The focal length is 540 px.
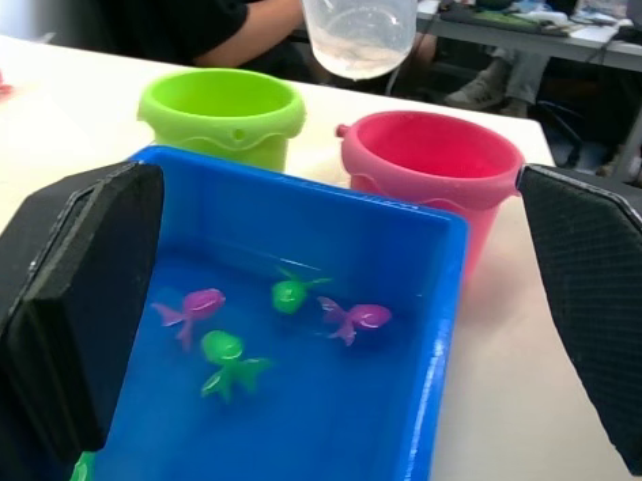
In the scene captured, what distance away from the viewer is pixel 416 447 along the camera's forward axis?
0.179 meters

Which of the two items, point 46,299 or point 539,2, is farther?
point 539,2

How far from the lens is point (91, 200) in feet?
0.230

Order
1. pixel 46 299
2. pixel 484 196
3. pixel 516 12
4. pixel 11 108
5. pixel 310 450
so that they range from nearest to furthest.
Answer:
pixel 46 299, pixel 310 450, pixel 484 196, pixel 11 108, pixel 516 12

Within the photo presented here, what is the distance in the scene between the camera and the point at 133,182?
0.260 ft

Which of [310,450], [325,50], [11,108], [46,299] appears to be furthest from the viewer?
[11,108]

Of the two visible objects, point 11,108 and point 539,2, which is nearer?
point 11,108

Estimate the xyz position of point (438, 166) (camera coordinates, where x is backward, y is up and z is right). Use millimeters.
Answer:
(-401, 56, 88)

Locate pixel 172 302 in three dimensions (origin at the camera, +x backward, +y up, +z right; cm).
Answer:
(-30.3, -3.5, -8.5)

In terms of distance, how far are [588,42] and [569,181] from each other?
47.87 inches

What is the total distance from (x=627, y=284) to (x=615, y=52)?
48.66 inches

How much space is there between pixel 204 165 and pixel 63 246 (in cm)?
25.7

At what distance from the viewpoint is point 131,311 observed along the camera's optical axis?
80mm

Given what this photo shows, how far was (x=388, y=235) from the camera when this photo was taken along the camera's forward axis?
298 mm

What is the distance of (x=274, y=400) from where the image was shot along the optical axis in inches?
10.24

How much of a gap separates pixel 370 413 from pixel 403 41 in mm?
286

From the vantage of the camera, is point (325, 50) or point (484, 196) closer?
point (484, 196)

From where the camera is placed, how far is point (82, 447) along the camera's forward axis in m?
0.071

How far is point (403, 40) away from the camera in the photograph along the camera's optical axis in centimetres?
41.0

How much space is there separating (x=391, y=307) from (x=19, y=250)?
266mm

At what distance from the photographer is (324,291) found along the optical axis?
12.71 inches

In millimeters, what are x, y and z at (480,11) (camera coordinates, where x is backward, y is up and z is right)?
(-1228, 540, 375)

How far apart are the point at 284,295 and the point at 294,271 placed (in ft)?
0.070
